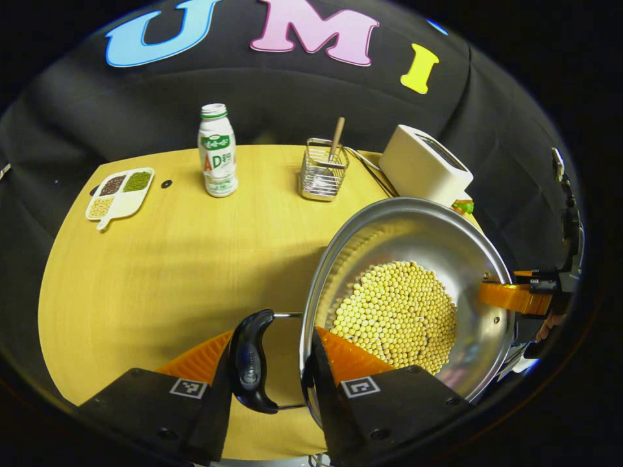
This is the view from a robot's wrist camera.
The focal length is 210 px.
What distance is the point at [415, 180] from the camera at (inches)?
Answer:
Approx. 17.1 in
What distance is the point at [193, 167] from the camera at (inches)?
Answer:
Approx. 16.8 in
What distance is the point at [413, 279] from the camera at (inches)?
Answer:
Approx. 9.3 in
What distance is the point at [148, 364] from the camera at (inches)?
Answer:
Approx. 6.4 in
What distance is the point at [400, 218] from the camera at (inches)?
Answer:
Approx. 8.1 in
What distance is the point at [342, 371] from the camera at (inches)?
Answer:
Approx. 3.2 in
